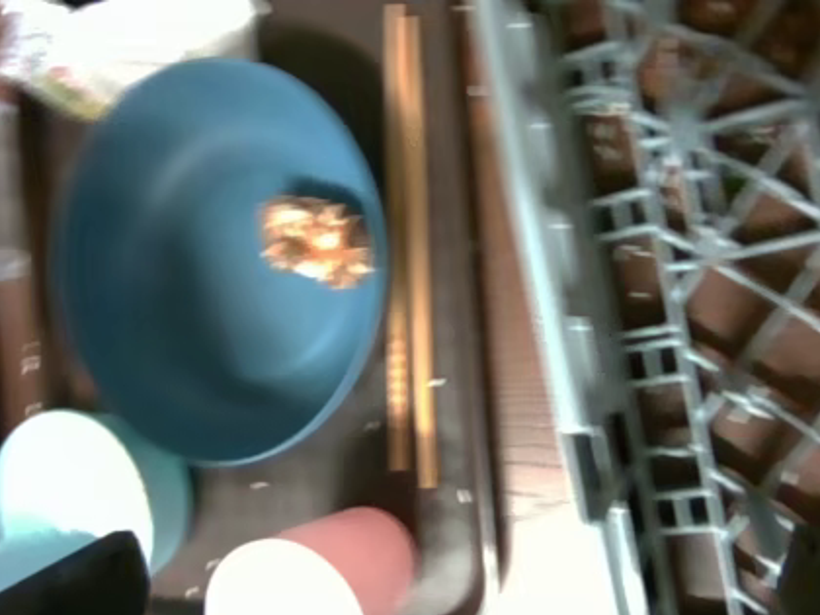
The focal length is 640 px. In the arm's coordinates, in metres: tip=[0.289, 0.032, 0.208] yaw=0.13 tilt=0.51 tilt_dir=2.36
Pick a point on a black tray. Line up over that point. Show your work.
Black tray: at (319, 38)
Where the gripper would land: (583, 443)
Gap right in the image ≈ -0.156 m
Gap up in the image ≈ 0.193 m
Image right, in the arm's axes = (cos(yaw), sin(yaw)) = (cos(0.13), sin(0.13)) = (0.992, 0.130)
Image up, in the arm's axes = (-sin(yaw), cos(yaw)) = (-0.130, 0.992)
Move = gap right · image right + gap up · image up = -0.156 · (0.992, 0.130) + 0.193 · (-0.130, 0.992) = (-0.180, 0.171) m
New position = tip + move = (0.289, 0.032) + (-0.180, 0.171) = (0.109, 0.203) m
Distance to move = √((-0.180)² + 0.171²) = 0.248 m
Lined up before the move (within 0.02 m)? 0.248 ≥ 0.02, so no
